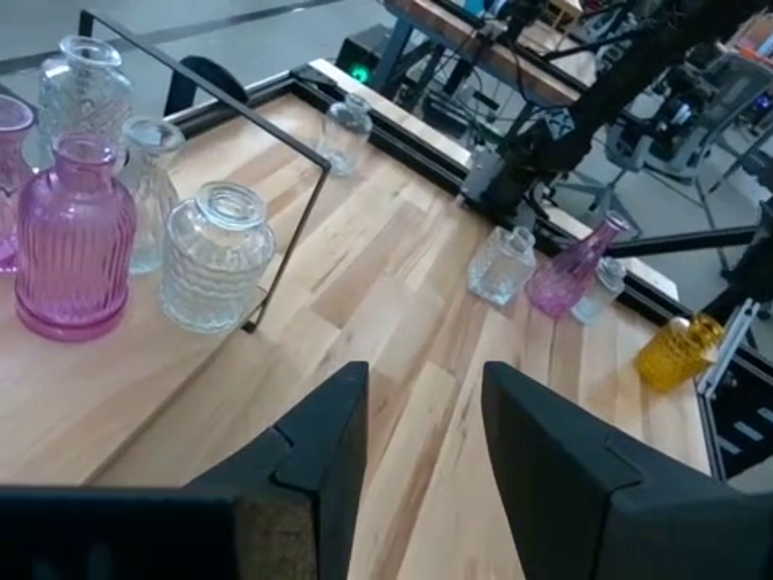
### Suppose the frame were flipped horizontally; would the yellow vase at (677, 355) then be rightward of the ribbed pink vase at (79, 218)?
no

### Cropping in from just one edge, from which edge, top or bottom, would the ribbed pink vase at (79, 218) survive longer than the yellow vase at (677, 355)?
bottom

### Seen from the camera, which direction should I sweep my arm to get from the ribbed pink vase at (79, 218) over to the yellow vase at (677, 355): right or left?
right

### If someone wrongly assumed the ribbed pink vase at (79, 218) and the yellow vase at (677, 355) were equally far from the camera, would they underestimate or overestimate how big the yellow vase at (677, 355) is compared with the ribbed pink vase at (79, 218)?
underestimate

